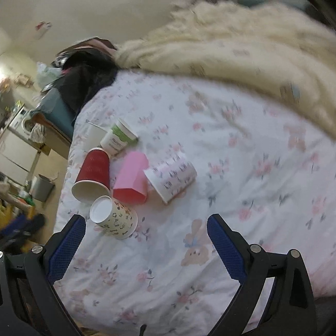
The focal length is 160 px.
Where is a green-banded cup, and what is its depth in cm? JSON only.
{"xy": [119, 137], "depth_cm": 38.6}
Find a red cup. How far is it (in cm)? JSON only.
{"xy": [93, 176], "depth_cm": 32.2}
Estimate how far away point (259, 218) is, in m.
0.191
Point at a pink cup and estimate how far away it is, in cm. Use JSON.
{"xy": [131, 178], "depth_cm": 28.7}
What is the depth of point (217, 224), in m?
0.096
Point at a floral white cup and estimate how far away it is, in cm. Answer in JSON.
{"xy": [172, 178], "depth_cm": 24.6}
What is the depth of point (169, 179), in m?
0.245
